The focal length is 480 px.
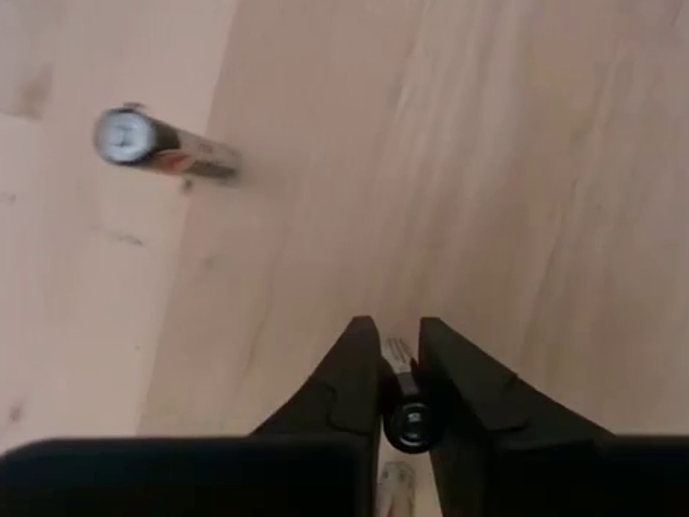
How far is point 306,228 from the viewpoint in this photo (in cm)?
12.1

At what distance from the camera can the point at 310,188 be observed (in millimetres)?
121

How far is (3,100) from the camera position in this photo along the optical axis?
131mm

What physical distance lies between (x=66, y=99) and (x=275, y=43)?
5.9 centimetres

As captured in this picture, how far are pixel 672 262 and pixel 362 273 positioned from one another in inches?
2.91

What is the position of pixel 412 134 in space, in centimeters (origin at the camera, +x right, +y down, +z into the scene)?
(1.7, -3.0, 11.6)

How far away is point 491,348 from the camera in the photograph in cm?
11.6

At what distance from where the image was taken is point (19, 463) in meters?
0.04

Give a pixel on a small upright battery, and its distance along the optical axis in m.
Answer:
(406, 419), 0.078 m

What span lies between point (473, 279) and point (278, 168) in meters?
0.06

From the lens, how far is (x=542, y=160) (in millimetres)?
112

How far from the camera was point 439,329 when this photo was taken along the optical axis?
99mm

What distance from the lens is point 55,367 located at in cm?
13.4

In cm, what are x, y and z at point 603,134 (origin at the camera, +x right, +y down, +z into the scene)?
(6.1, -2.9, 11.0)

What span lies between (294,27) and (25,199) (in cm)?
8.6
